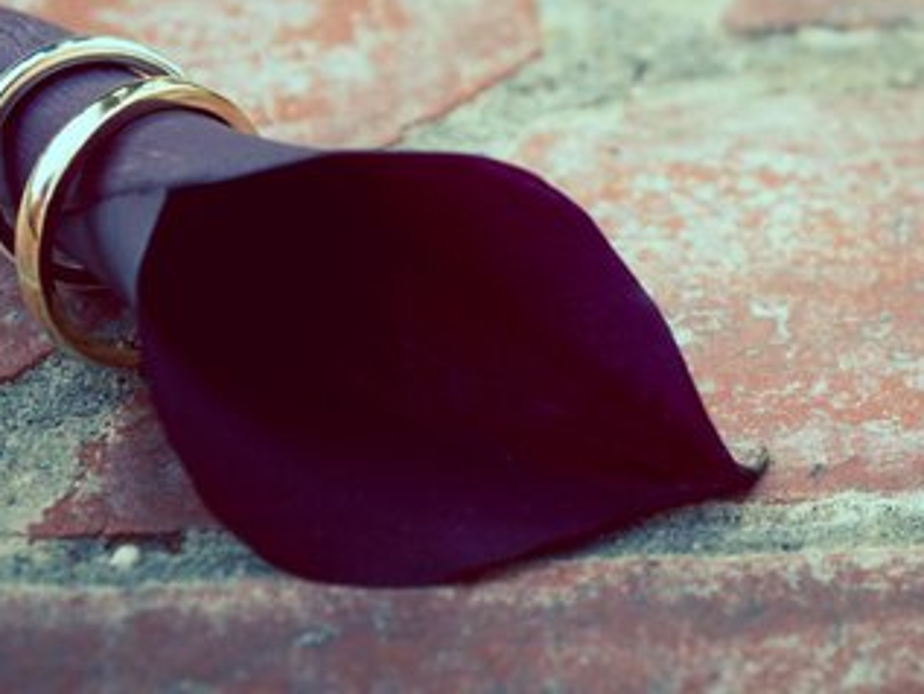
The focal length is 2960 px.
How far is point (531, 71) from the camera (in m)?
0.26
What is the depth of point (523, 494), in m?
0.21
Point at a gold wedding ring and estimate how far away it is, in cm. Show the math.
Position in the image: (59, 185)
Edge pixels: (36, 316), (153, 77)
Apparent size = √((153 - 36)² + (316 - 77)²) = 266 px
True size ≈ 1.9 cm
Distance from the camera = focal length × true size / apparent size = 2960 × 1.9 / 266 = 21.1 cm
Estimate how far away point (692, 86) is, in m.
0.26
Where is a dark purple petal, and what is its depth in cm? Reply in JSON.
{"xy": [365, 336], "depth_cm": 21.7}
